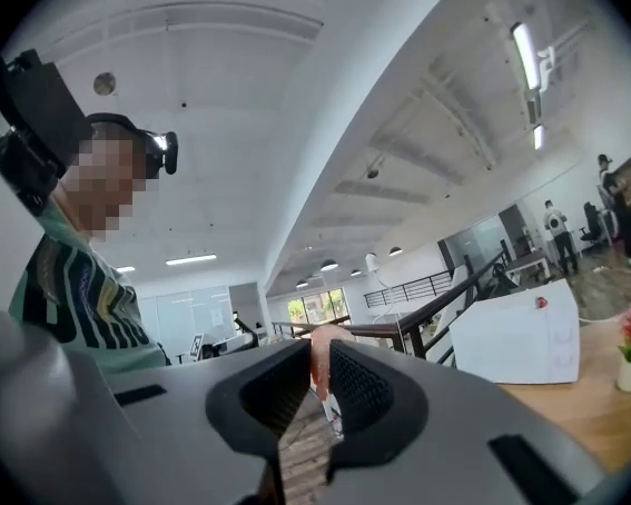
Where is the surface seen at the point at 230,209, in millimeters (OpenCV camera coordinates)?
(-2009, -1026, 3725)

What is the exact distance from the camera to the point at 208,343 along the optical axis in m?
0.31

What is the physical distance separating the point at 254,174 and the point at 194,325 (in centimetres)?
426.8

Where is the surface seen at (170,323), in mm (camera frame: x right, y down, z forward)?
(-4051, 1917, 3634)

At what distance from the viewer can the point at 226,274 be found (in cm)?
474.8

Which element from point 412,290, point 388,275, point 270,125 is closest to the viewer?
point 270,125

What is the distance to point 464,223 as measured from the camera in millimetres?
4657

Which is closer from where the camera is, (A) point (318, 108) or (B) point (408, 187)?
(A) point (318, 108)

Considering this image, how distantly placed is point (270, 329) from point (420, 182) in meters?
6.27

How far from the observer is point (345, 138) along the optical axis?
37.98 inches

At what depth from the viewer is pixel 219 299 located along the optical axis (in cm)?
445.5

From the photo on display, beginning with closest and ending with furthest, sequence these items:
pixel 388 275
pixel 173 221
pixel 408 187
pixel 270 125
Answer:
pixel 270 125
pixel 173 221
pixel 408 187
pixel 388 275

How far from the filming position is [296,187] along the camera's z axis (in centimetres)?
181.3

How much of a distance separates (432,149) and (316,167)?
3395mm

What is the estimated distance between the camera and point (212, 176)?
2.68m

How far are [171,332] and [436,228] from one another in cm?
943.2

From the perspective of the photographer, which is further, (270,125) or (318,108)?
(270,125)

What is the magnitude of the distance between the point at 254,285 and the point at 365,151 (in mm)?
4771

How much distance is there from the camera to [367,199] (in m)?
4.69

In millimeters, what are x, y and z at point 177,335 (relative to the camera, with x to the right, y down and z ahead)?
(-3812, 2225, 3573)

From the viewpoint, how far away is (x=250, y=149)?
2.41 meters

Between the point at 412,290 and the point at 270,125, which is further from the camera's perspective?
the point at 412,290

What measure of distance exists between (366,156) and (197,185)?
130.51 inches
